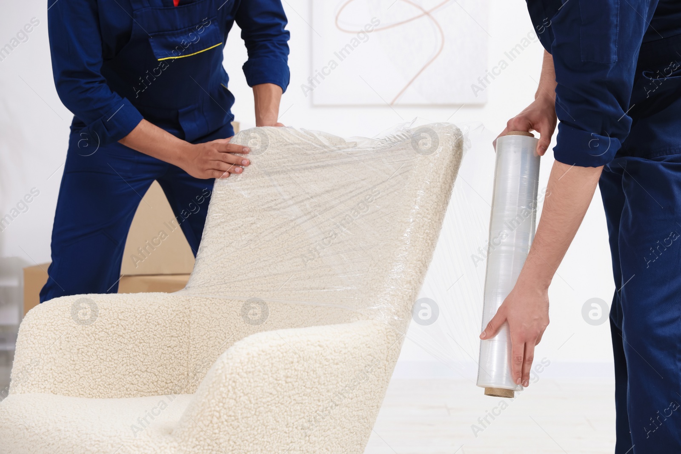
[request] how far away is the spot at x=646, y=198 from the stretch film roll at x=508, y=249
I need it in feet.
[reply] Roughly 1.0 feet
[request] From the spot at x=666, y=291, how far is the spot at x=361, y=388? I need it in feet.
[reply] Roughly 2.0 feet
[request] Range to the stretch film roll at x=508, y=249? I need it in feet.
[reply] Roughly 5.2 feet
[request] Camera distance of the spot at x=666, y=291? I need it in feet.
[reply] Roughly 5.1 feet
